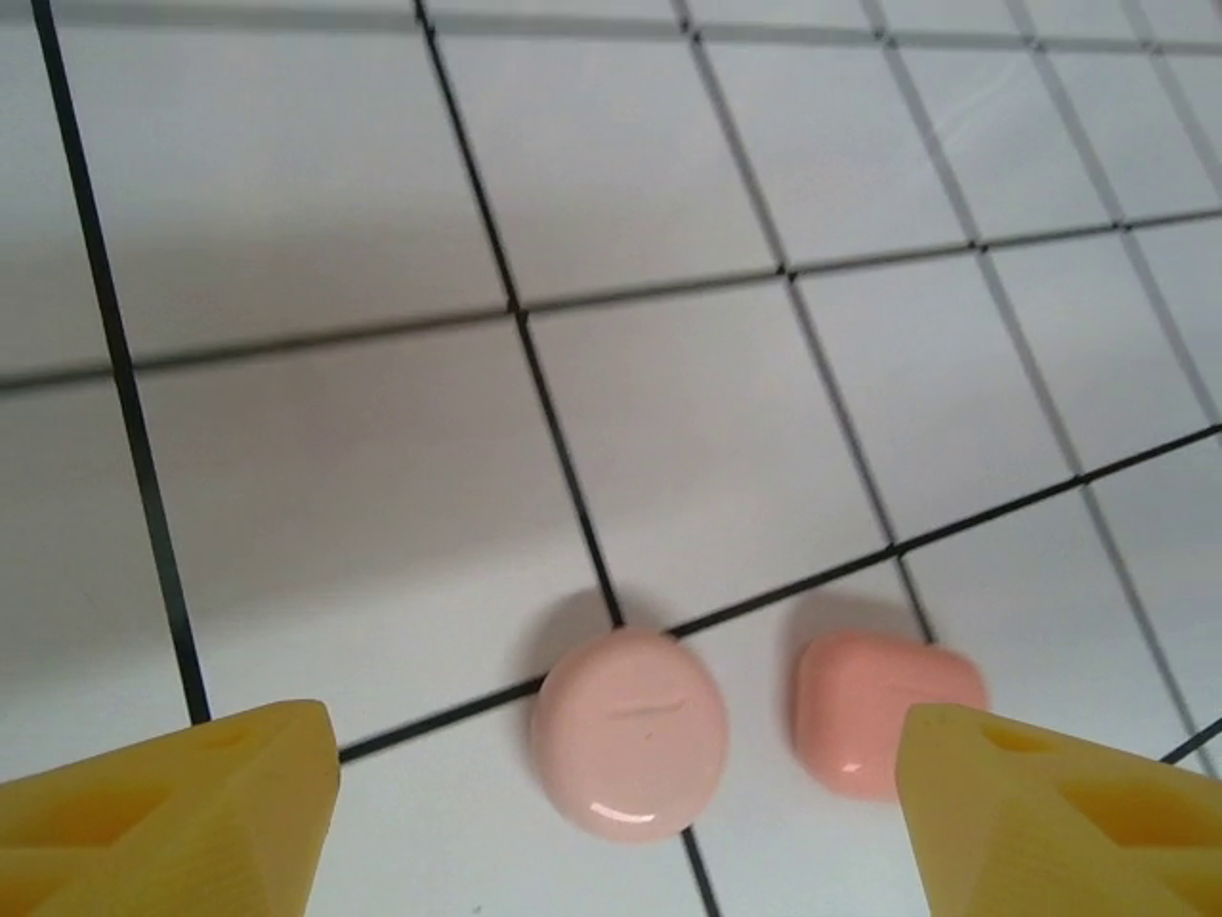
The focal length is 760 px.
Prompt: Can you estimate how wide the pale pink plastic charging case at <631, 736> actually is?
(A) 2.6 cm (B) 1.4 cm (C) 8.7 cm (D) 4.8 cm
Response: (D)

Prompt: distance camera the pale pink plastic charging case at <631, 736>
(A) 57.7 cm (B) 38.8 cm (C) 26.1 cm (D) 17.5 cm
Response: (D)

